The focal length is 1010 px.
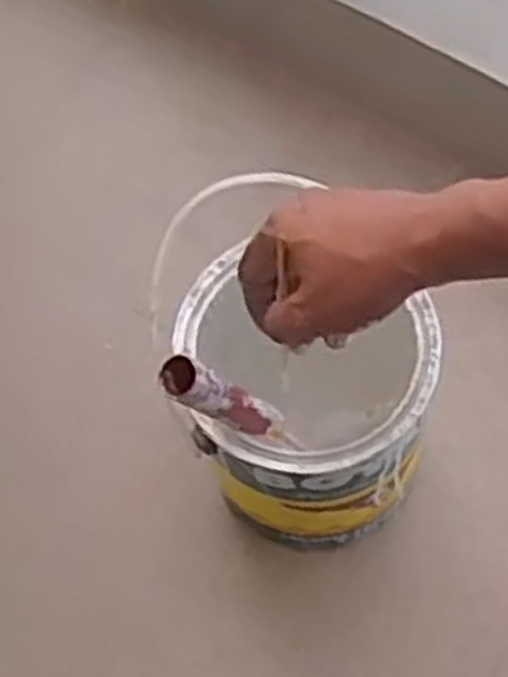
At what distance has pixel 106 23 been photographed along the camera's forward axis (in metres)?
1.00

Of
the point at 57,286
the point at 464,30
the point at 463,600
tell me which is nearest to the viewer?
the point at 463,600

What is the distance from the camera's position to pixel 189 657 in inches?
29.29

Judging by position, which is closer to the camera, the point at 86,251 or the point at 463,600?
the point at 463,600

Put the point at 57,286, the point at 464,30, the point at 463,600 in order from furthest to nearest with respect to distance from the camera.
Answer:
the point at 57,286 → the point at 464,30 → the point at 463,600

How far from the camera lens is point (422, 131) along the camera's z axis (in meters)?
0.89

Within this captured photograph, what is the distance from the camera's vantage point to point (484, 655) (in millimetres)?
727

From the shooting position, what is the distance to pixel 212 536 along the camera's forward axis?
781 mm

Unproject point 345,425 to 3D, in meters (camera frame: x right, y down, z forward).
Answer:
(0.069, 0.066, 0.761)

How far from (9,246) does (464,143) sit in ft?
1.34

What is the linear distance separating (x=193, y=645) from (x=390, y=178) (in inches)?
17.16

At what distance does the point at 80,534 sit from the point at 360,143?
0.42m

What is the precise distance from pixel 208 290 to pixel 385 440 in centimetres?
15.0

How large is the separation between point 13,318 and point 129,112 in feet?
0.74

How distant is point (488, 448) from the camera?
31.52 inches

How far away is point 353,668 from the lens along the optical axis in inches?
28.60

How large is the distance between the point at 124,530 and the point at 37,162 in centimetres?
36.7

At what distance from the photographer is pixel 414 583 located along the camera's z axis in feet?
2.48

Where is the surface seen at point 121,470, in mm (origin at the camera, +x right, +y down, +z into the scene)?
(-105, 106, 809)

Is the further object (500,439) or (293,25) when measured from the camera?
(293,25)

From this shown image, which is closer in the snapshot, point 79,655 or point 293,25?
point 79,655

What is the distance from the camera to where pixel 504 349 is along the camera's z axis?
0.84m

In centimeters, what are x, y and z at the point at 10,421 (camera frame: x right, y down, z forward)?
(-19.7, 6.9, 83.8)
